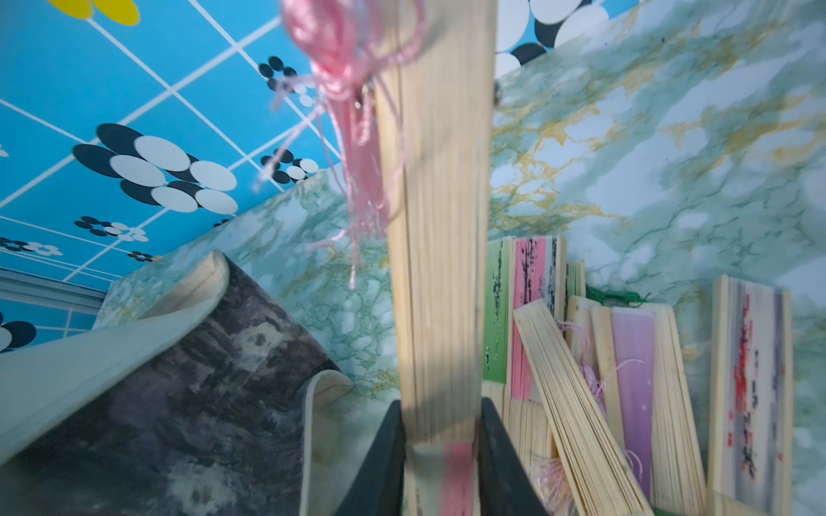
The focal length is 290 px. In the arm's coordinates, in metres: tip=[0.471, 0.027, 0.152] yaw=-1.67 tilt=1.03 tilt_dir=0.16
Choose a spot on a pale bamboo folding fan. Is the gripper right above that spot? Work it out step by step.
Pale bamboo folding fan: pixel (439, 224)
Spot straight below the gripper: (428, 417)
Offset right in the image: about 0.025 m
Offset up in the image: about 0.035 m
Image right, in the arm's axes = (cos(yaw), sin(yaw)) = (cos(-1.67), sin(-1.67)) = (-0.099, -0.995)
Image up, in the arm's axes = (-sin(yaw), cos(yaw)) = (0.995, -0.099)
Move = offset right * image right + offset up * image up = 0.025 * (-0.099, -0.995) + 0.035 * (0.995, -0.099) = (0.032, -0.028) m
Goal = tip + move = (0.471, 0.027) + (0.032, -0.028) = (0.503, -0.001) m
Distance to move = sqrt(0.032^2 + (-0.028)^2) = 0.043 m
Lined up (within 0.02 m)? 0.043 >= 0.02, so no
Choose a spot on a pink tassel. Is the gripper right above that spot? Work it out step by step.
Pink tassel: pixel (353, 112)
Spot straight below the gripper: (428, 417)
Offset right in the image: about 0.015 m, after correcting for the viewing angle (in raw pixels, the point is left of the landing spot)
Offset up in the image: about 0.048 m
Image right, in the arm's axes = (cos(yaw), sin(yaw)) = (cos(-1.67), sin(-1.67)) = (-0.099, -0.995)
Image up, in the arm's axes = (-sin(yaw), cos(yaw)) = (0.995, -0.099)
Move = offset right * image right + offset up * image up = 0.015 * (-0.099, -0.995) + 0.048 * (0.995, -0.099) = (0.046, -0.020) m
Goal = tip + move = (0.471, 0.027) + (0.046, -0.020) = (0.517, 0.007) m
Distance to move = sqrt(0.046^2 + (-0.020)^2) = 0.050 m
Lined up (within 0.02 m)? 0.050 >= 0.02, so no
